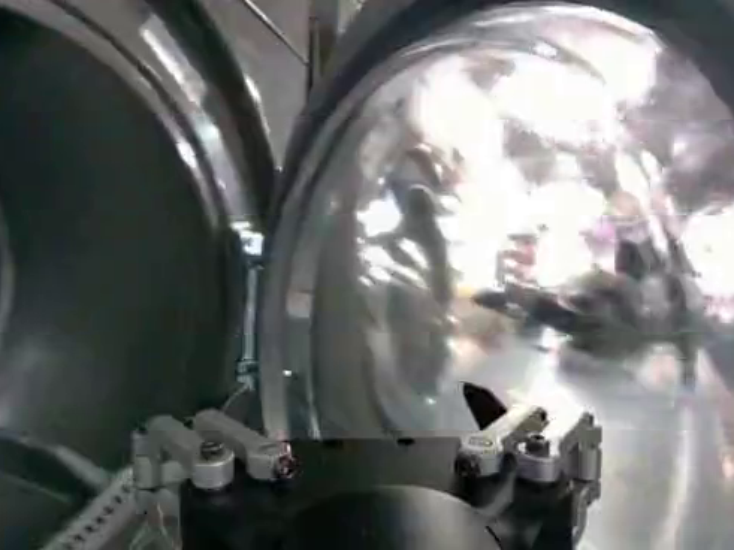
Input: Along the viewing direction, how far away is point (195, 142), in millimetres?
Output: Looks like 441mm.
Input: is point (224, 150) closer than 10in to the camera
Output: no
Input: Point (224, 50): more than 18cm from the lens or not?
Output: yes
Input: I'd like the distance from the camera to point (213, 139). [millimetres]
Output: About 451mm from the camera.
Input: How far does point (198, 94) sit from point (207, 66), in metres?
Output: approx 0.026m
